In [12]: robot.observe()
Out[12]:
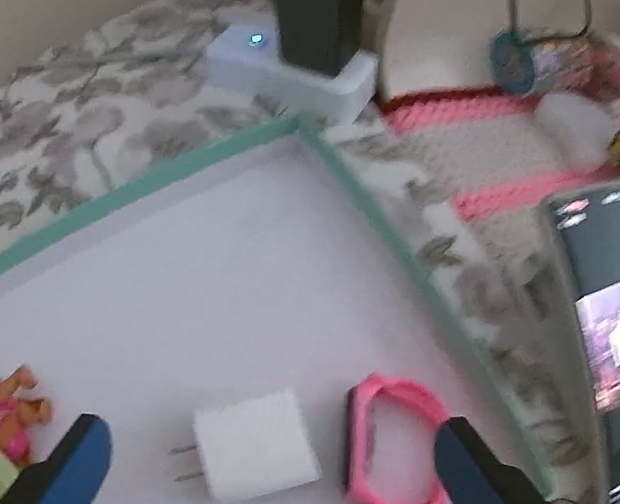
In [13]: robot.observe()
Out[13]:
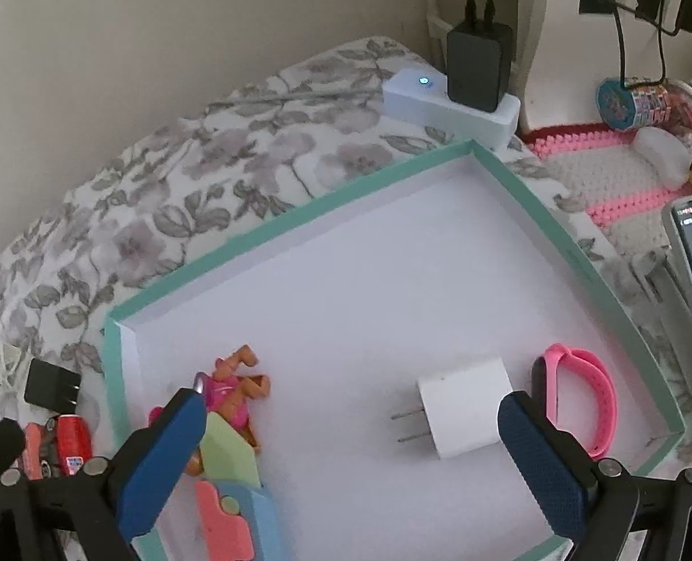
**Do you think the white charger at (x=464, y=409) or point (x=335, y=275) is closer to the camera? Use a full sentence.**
The nearer to the camera, of the white charger at (x=464, y=409) and point (x=335, y=275), is the white charger at (x=464, y=409).

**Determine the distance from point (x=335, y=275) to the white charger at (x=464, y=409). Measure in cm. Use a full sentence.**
The real-world distance between point (x=335, y=275) and the white charger at (x=464, y=409) is approximately 11.3 centimetres.

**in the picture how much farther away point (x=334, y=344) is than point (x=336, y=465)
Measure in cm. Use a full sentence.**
From the viewpoint, point (x=334, y=344) is farther than point (x=336, y=465) by approximately 3.3 centimetres.

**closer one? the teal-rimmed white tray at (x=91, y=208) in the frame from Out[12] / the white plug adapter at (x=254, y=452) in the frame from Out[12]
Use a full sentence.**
Between the teal-rimmed white tray at (x=91, y=208) in the frame from Out[12] and the white plug adapter at (x=254, y=452) in the frame from Out[12], the one closer to the camera is the white plug adapter.

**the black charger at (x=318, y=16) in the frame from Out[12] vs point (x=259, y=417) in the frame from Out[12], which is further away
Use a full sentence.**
Between the black charger at (x=318, y=16) in the frame from Out[12] and point (x=259, y=417) in the frame from Out[12], the one lying at greater depth is the black charger at (x=318, y=16) in the frame from Out[12].

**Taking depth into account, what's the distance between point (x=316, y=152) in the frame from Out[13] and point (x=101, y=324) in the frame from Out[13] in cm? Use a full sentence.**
As the crow flies, point (x=316, y=152) in the frame from Out[13] to point (x=101, y=324) in the frame from Out[13] is 23.6 centimetres.

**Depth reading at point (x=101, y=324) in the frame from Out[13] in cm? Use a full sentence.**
The depth of point (x=101, y=324) in the frame from Out[13] is 24.7 centimetres.

